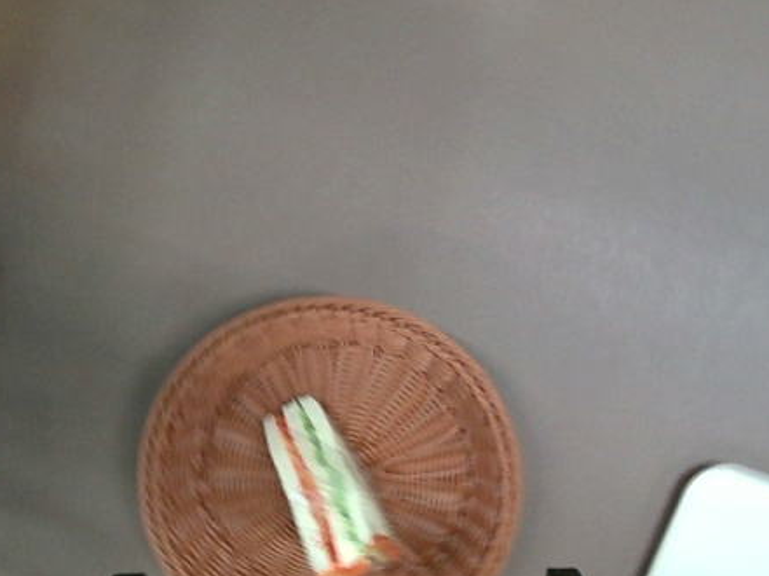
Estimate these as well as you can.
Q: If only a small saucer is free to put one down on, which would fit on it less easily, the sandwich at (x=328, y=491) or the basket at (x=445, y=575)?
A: the basket
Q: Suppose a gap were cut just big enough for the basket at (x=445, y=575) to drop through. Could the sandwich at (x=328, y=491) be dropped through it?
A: yes
